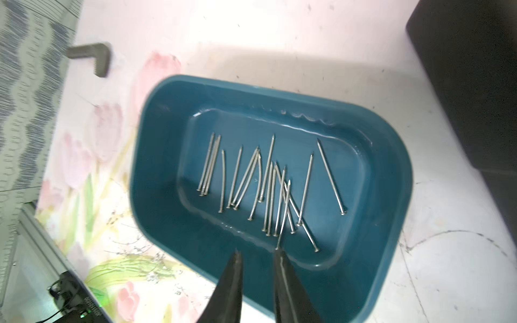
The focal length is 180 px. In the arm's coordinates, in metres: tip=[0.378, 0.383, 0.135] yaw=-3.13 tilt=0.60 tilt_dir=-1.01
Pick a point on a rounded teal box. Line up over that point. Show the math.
Rounded teal box: at (392, 179)
Spot straight below the gripper: (290, 211)
Gap right in the image ≈ 0.078 m
Gap up in the image ≈ 0.038 m
Image right, in the arm's axes = (cos(yaw), sin(yaw)) = (cos(-3.13), sin(-3.13)) = (-1.000, -0.012)
Image up, in the arm's axes = (-sin(yaw), cos(yaw)) = (0.012, -1.000)
Move = gap right × image right + gap up × image up = 0.078 × (-1.000, -0.012) + 0.038 × (0.012, -1.000) = (-0.078, -0.039) m
New position = tip + move = (0.378, 0.383) + (-0.078, -0.039) = (0.300, 0.344) m
Length of the move = √((-0.078)² + (-0.039)²) = 0.087 m
Lined up before moving (within 0.02 m)? 0.087 ≥ 0.02, so no
